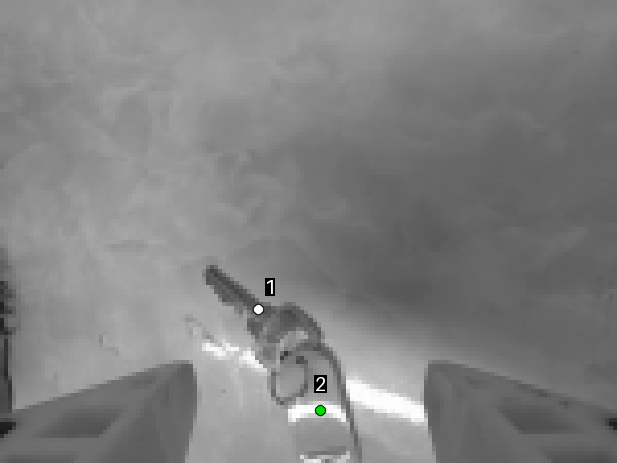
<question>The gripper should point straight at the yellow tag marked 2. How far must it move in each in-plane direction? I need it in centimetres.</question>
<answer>right by 0.4cm, down by 4.0cm</answer>
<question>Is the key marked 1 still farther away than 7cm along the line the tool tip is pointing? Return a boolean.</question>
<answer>false</answer>
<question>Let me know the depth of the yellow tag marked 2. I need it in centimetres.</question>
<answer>roughly 13.2cm</answer>
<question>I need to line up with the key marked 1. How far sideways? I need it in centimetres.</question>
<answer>left by 1.9cm</answer>
